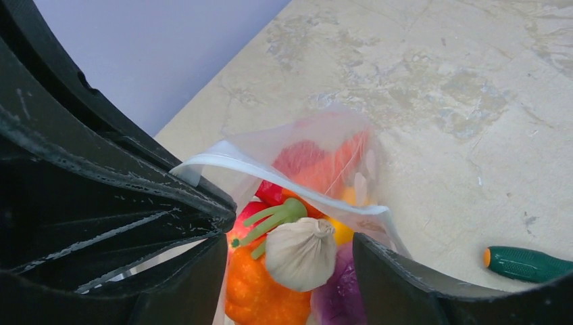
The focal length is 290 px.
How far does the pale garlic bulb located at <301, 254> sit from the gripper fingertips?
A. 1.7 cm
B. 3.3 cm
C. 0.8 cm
B. 3.3 cm
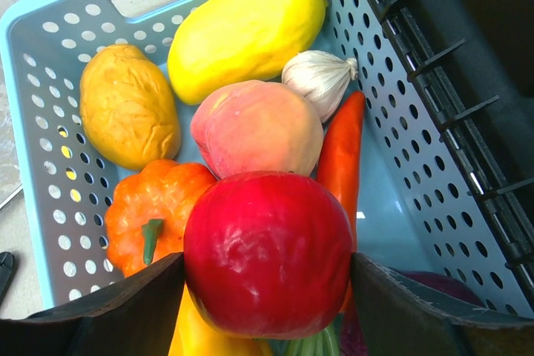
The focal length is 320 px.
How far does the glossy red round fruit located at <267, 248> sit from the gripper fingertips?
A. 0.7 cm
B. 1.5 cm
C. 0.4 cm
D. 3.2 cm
D. 3.2 cm
